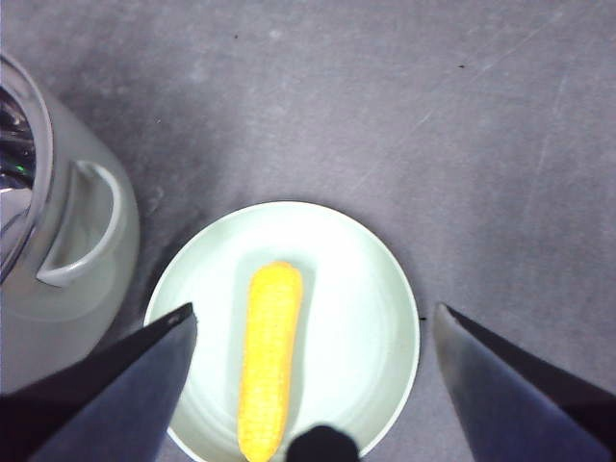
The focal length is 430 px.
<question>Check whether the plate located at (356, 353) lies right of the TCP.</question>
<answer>yes</answer>
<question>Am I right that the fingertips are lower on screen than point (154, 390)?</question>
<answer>no</answer>
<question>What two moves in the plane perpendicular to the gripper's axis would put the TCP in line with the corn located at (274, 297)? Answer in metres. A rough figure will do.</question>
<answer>left 0.03 metres; down 0.08 metres</answer>
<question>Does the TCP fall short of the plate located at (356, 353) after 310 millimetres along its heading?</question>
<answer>no</answer>
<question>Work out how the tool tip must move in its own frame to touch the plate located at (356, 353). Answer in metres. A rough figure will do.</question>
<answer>right 0.03 metres; down 0.13 metres; forward 0.16 metres</answer>
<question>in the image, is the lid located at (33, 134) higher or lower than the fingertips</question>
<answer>higher</answer>
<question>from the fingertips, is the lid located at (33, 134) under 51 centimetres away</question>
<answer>yes</answer>
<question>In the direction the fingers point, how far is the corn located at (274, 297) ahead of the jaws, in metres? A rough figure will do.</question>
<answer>0.15 metres</answer>
